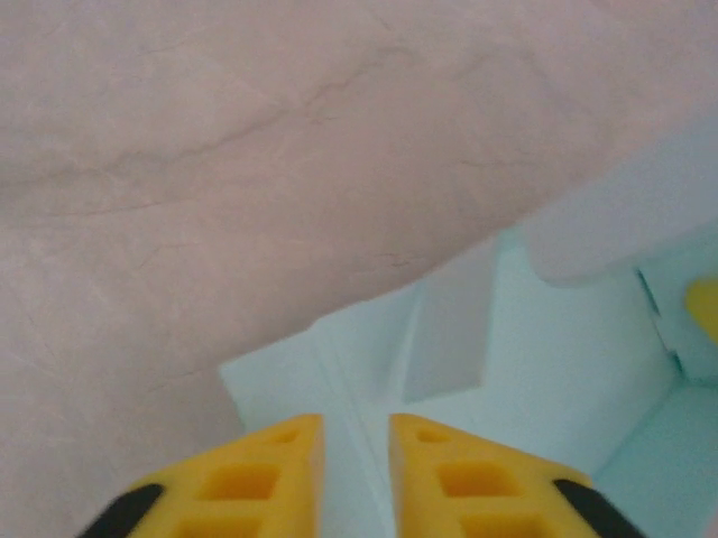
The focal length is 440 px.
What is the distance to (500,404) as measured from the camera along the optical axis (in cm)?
16.6

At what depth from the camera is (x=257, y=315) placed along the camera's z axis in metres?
0.153

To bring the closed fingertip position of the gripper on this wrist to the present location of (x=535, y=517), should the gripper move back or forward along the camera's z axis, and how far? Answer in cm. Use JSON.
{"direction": "back", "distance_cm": 3.6}

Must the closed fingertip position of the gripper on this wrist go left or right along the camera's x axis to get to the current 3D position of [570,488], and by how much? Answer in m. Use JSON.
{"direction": "right", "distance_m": 0.030}

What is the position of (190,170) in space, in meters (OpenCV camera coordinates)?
(-0.056, -0.034, 0.152)

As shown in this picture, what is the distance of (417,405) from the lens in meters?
0.147

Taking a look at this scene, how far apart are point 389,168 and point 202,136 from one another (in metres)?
0.078

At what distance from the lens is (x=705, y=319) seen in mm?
200

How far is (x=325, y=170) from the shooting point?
6.93 inches

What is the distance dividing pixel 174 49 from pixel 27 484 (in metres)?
0.145

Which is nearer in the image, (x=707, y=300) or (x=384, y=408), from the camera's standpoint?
(x=384, y=408)

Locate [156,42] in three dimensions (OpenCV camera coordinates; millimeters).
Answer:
(-70, -81, 155)

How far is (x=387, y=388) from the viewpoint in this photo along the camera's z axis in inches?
5.55

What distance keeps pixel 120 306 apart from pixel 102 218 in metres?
0.028

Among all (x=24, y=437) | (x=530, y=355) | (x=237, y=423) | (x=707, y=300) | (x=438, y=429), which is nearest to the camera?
(x=438, y=429)

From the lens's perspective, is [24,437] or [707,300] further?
[707,300]

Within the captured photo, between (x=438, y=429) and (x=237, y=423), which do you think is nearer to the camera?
(x=438, y=429)

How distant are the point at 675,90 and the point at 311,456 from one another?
1.282 feet

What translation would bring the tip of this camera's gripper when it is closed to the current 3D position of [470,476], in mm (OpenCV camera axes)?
(18, -2, -22)

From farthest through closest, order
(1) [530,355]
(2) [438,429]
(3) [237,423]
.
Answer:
(1) [530,355] → (3) [237,423] → (2) [438,429]

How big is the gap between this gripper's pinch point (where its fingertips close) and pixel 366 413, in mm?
45

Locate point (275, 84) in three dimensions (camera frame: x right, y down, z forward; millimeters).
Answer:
(-31, -74, 173)

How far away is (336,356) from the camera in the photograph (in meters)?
0.136

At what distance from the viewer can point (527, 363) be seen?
177mm

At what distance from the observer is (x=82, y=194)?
135mm

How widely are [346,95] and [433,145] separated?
1.85 inches

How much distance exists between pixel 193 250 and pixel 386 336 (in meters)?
0.070
